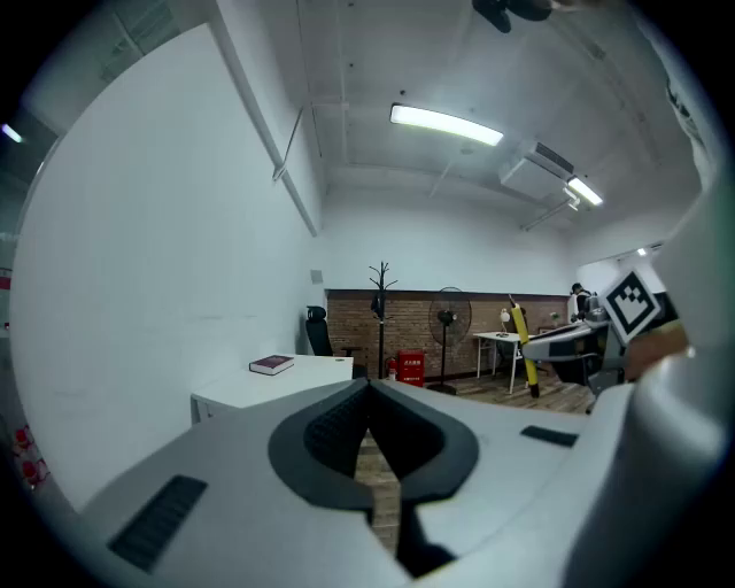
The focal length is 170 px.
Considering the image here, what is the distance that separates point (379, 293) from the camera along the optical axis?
2.300 meters

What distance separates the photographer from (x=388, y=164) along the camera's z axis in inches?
91.51

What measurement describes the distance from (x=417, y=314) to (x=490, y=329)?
1511mm

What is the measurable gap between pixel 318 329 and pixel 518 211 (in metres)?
4.475

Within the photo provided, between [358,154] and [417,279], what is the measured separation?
2.099m

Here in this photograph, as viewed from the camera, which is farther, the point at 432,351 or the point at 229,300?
the point at 432,351

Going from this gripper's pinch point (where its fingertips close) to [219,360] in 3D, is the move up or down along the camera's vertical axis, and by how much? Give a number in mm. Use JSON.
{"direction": "down", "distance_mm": 263}

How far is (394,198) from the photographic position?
274.4cm

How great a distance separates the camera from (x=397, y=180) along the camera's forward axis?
8.371ft

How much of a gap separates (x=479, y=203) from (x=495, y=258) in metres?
1.161

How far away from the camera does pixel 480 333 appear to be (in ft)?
8.681

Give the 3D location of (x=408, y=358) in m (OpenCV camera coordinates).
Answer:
(0.589, 0.946, 2.367)

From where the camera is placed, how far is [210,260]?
605 mm

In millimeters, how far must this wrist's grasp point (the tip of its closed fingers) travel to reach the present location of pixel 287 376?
910

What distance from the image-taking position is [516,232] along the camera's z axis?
2.868 meters

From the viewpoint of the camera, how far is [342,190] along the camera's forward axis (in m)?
2.707

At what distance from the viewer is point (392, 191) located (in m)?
2.759

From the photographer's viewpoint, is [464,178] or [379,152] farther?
[464,178]

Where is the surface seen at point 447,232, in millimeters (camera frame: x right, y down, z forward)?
(1370, -1042, 2725)

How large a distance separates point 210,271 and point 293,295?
1087 mm

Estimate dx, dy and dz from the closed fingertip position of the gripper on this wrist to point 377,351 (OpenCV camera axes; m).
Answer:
(0.147, 0.857, 2.485)

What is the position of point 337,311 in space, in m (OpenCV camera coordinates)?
(-0.463, 0.285, 2.622)

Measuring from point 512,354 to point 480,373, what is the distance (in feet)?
2.218

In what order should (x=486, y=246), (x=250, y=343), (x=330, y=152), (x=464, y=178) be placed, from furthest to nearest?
(x=486, y=246), (x=464, y=178), (x=330, y=152), (x=250, y=343)

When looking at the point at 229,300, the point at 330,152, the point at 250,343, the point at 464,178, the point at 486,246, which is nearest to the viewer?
the point at 229,300

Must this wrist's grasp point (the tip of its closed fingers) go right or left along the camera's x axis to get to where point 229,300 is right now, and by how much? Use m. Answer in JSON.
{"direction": "left", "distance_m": 0.706}
